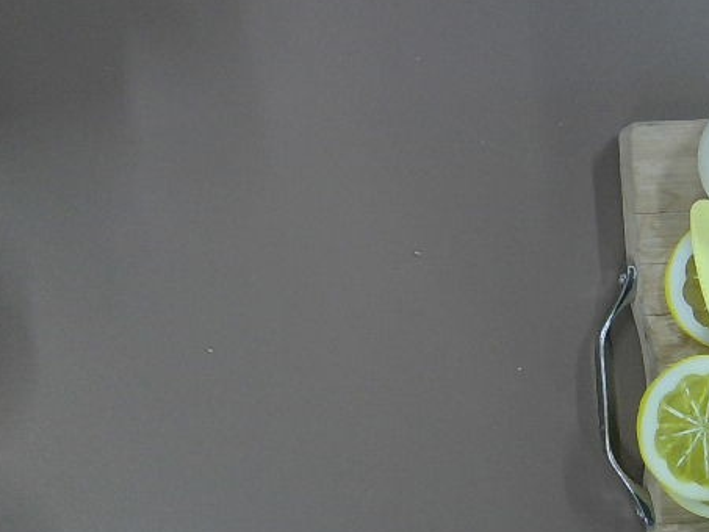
Measured from the camera, the spot at pixel 676,75 is 0.330 meters away.
The depth at the spot at pixel 105,199 is 0.329 meters.
From where the picture was taken, the spot at pixel 66,176 is about 0.330 meters away.
Looking through the camera, the spot at pixel 684,298 is about 0.305 meters away.
Judging by eye, the spot at pixel 457,294 is 0.326 meters from the camera.
Judging by eye, the spot at pixel 273,421 is 0.323 meters from the camera.
